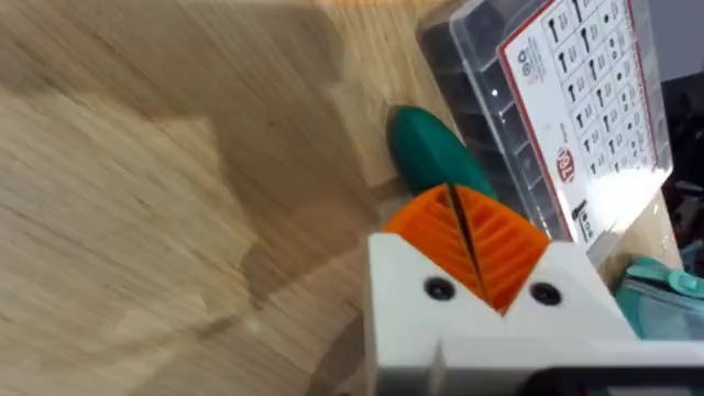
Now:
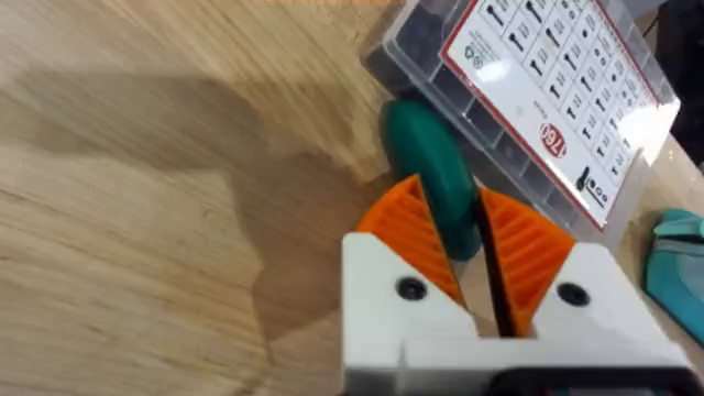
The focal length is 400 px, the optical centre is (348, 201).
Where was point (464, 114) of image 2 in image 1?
[500, 114]
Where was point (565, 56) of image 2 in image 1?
[598, 91]
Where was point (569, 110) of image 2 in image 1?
[586, 142]
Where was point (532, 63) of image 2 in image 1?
[570, 87]
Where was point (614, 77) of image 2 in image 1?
[630, 125]
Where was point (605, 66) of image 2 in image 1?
[626, 113]
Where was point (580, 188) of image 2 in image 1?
[574, 218]
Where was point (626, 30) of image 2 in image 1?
[651, 86]
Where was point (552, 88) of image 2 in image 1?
[579, 117]
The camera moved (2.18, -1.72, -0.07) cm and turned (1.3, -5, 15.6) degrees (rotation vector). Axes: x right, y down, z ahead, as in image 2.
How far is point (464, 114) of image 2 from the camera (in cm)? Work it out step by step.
Same point in image 1: (500, 114)
Lens distortion: small
Corrected for the turn = (500, 114) rotated by (-1.3, 5, -15.6) degrees = (511, 77)
Parallax in x = 511 − 464 = 47 px
Pixels from centre = 511 − 348 = 163 px
Depth = (focal length × move right − pixels from centre × move ahead) ÷ parallax = (400 × 2.18 − 163 × (-0.07)) ÷ 47 = (872 − (-11.41)) ÷ 47 = 883.41 ÷ 47 = 18.8 cm
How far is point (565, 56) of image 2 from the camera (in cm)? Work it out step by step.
Same point in image 1: (598, 91)
Lens distortion: small
Corrected for the turn = (598, 91) rotated by (-1.3, 5, -15.6) degrees = (606, 24)
Parallax in x = 606 − 565 = 41 px
Pixels from centre = 606 − 348 = 258 px
Depth = (focal length × move right − pixels from centre × move ahead) ÷ parallax = (400 × 2.18 − 258 × (-0.07)) ÷ 41 = (872 − (-18.06)) ÷ 41 = 890.06 ÷ 41 = 21.7 cm
